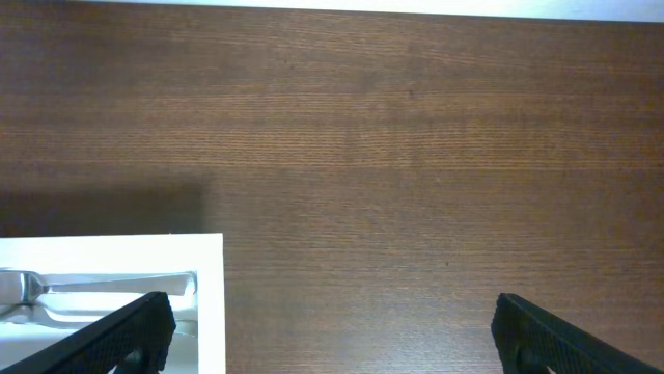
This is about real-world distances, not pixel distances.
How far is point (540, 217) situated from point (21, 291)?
448mm

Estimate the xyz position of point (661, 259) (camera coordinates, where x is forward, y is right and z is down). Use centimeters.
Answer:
(30.6, 30.4, 6.7)

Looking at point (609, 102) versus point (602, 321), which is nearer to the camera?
point (602, 321)

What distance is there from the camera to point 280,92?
307mm

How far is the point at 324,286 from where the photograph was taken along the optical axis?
11.45 inches

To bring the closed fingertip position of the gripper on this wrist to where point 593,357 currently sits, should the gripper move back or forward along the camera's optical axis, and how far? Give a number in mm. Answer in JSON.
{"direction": "back", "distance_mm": 35}

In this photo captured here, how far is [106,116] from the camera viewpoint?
29.8 cm

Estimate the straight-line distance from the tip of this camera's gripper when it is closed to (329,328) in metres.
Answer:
0.211

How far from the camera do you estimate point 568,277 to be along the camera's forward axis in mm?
301

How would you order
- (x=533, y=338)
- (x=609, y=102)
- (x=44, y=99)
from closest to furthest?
(x=533, y=338) → (x=44, y=99) → (x=609, y=102)

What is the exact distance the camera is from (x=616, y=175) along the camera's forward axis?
0.312m

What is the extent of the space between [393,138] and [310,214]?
0.102 metres

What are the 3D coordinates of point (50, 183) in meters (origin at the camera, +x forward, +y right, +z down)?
(0.290, -0.242, -0.002)

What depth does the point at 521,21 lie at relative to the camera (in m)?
0.323

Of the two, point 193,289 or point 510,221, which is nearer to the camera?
point 193,289

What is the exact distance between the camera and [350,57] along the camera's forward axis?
313mm

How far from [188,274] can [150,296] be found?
20.7 centimetres

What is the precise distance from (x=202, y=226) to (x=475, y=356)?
26.2 cm

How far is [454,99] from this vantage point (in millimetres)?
313

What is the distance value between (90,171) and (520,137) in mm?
389

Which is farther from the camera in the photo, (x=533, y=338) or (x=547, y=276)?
(x=547, y=276)

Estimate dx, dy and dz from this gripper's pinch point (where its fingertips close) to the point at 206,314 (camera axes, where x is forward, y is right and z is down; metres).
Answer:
(0.141, -0.086, 0.055)

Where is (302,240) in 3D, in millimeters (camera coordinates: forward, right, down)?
(294, -23, 48)

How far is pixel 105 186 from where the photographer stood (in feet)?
0.956

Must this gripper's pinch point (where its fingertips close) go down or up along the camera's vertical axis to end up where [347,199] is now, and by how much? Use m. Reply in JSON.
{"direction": "up", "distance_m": 0.022}

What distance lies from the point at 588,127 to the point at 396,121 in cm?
18.4

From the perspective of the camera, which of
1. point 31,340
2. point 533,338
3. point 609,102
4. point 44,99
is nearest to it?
point 533,338
